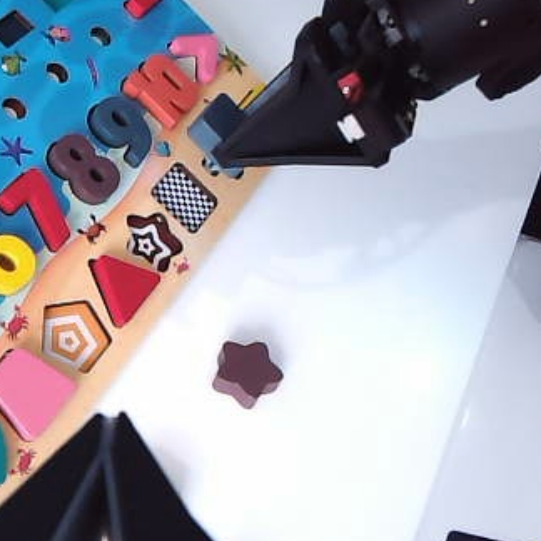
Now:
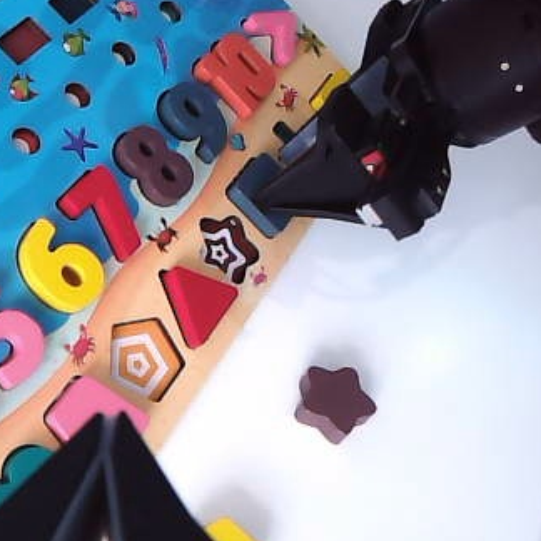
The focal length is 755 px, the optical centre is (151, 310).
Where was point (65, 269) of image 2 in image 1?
[0, 256]
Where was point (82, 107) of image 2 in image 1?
[19, 119]
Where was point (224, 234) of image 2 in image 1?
[150, 229]
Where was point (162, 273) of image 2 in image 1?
[91, 261]
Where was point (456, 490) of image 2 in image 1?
[358, 448]
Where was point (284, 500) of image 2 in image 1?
[200, 457]
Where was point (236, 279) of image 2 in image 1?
[161, 268]
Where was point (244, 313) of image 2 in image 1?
[167, 297]
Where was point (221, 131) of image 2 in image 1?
[147, 139]
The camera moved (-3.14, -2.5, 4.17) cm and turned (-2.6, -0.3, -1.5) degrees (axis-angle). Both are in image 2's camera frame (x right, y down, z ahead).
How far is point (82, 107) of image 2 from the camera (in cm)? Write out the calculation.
In image 1: (19, 119)
Lens distortion: small
With the camera's turn undone = (19, 119) rotated by (2.6, 0.3, 1.5) degrees = (27, 79)
Disparity in x = 27 − 82 = -55 px
Pixels from centre = 27 − 151 = -124 px
Depth = (focal length × move right − pixels from centre × move ahead) / disparity = (755 × (-3.14) − (-124) × 4.17) / (-55) = (-2370.7 − (-517.08)) / (-55) = -1853.62 / (-55) = 33.7 cm
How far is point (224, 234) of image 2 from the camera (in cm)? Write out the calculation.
In image 1: (150, 229)
Lens distortion: small
With the camera's turn undone = (150, 229) rotated by (2.6, 0.3, 1.5) degrees = (157, 194)
Disparity in x = 157 − 224 = -67 px
Pixels from centre = 157 − 151 = 6 px
Depth = (focal length × move right − pixels from centre × move ahead) / disparity = (755 × (-3.14) − 6 × 4.17) / (-67) = (-2370.7 − 25.02) / (-67) = -2395.72 / (-67) = 35.8 cm
